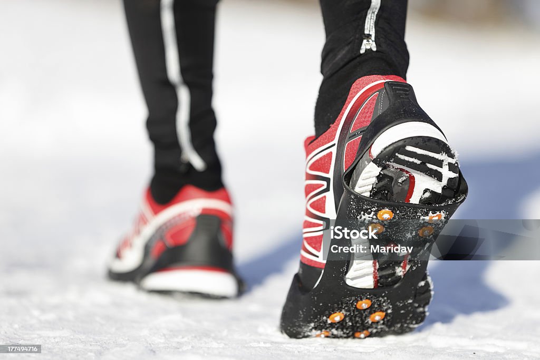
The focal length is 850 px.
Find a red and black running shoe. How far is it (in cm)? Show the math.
Pixel: (382, 196)
Edge pixels: (345, 337), (402, 80)
Size in pixels = sqrt((402 - 345)^2 + (337 - 80)^2) = 263 px
Physical size ≈ 25.0 cm
Depth = focal length * physical size / size in pixels = 850 * 25.0 / 263 = 80.8 cm
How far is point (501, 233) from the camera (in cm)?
91.1
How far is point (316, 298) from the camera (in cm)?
85.0
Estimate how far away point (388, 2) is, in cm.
85.4
